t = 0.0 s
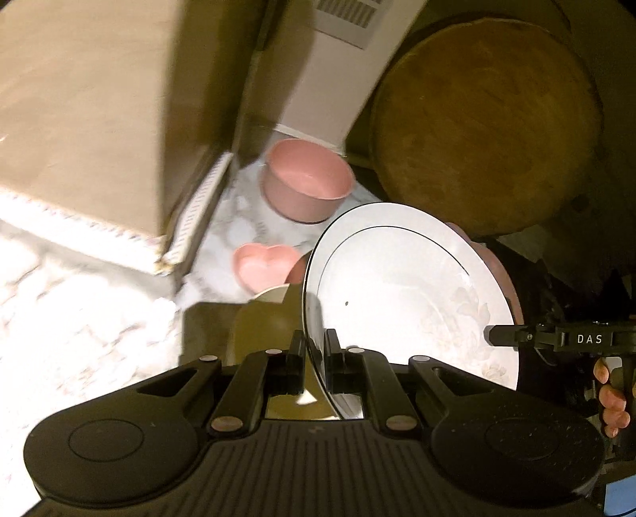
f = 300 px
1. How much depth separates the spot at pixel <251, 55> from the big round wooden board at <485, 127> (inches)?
3.9 in
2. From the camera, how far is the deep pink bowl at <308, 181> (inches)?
15.7 in
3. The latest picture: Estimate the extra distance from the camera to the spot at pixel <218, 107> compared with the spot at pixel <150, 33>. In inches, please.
5.3 in
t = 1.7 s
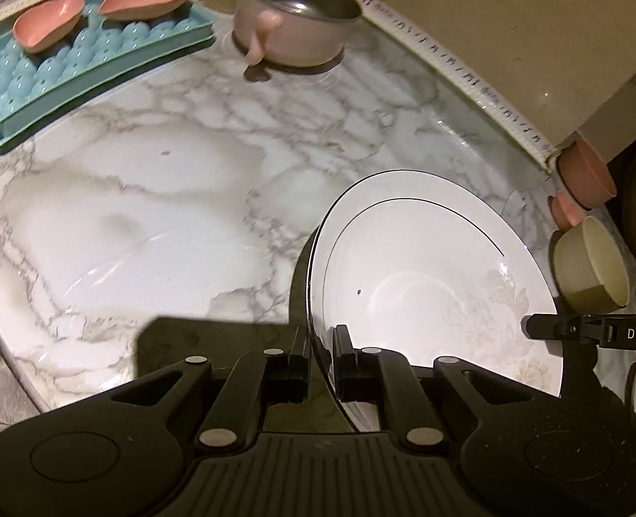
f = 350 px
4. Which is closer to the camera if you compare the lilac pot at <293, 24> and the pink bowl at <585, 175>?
the lilac pot
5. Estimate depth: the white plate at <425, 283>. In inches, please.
8.8 in
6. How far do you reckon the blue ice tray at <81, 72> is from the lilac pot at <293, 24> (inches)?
6.8 in
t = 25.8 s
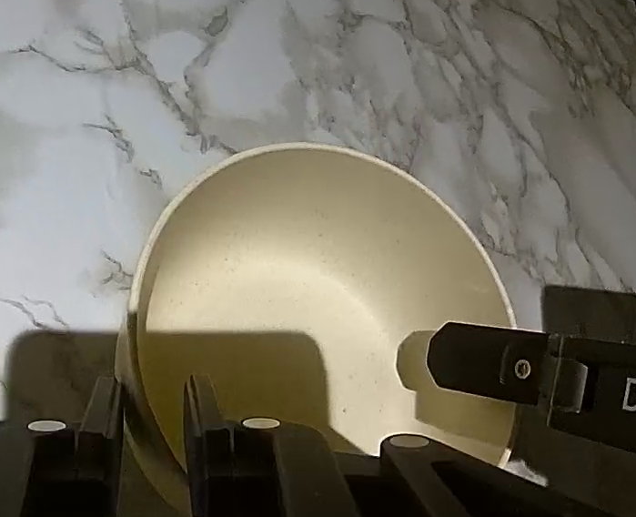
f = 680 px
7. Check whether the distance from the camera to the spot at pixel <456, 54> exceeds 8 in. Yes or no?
yes
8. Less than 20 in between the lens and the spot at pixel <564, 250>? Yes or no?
yes
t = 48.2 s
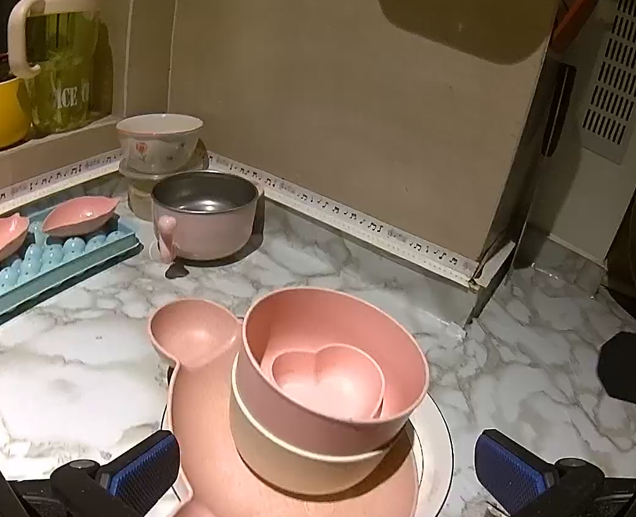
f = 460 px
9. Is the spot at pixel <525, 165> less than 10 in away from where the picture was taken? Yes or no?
no
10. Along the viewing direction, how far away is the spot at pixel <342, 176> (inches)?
20.1 in
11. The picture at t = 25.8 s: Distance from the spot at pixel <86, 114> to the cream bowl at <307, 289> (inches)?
4.0 in
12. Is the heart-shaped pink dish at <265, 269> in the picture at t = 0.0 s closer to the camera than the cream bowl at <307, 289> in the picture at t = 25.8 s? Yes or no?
no
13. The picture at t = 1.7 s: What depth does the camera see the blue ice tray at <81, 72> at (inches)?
7.5 in
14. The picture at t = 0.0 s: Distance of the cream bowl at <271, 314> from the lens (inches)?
8.6 in
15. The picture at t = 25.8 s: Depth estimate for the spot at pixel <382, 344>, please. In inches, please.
8.5 in
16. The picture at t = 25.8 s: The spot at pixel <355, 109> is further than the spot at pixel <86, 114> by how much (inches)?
2.3 in
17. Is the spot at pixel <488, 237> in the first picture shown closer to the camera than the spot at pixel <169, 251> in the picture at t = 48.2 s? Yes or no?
no
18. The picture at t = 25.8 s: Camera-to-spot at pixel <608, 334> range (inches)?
11.8 in
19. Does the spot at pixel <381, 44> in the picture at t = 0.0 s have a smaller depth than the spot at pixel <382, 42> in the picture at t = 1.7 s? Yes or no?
yes
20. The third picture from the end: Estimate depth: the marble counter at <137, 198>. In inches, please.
8.1 in
